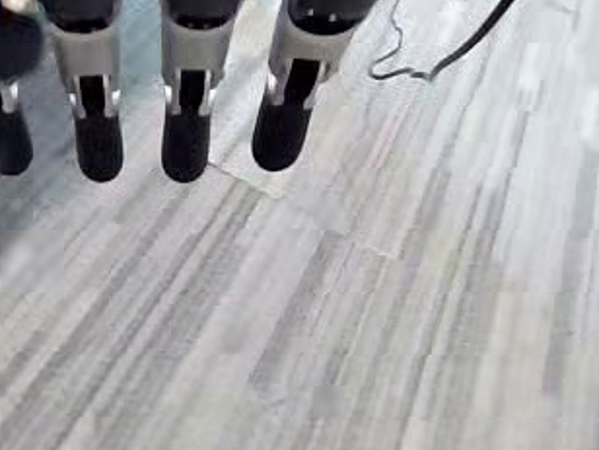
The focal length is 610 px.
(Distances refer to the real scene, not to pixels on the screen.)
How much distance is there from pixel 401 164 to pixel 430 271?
6.60 inches

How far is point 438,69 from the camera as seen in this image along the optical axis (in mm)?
987

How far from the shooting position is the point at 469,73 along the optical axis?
1.012m

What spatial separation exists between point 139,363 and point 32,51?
0.534 m

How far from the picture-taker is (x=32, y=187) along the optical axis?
0.665 meters

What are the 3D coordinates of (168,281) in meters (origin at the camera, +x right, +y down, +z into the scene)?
(-0.139, 0.060, 0.637)

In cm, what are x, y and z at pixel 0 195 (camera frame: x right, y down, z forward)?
(-33.5, -3.6, 64.6)

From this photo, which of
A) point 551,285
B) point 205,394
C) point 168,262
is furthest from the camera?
point 551,285

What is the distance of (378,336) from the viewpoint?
67.6 centimetres

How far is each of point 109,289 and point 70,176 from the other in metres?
0.165

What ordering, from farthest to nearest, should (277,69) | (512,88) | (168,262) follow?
(512,88)
(168,262)
(277,69)

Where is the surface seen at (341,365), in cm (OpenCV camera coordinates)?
(4.2, 14.5, 63.8)

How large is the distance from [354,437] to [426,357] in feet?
0.438

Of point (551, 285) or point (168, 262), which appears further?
point (551, 285)

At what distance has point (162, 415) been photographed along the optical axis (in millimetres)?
541

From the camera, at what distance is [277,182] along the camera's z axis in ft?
2.537

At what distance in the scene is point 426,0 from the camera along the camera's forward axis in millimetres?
1088

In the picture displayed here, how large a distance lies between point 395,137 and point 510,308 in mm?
273

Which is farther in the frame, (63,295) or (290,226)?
(290,226)

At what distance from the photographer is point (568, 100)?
3.405ft

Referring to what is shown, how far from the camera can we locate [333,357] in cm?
64.2

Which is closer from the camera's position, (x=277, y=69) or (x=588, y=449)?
(x=277, y=69)

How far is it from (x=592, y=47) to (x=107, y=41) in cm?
112.6
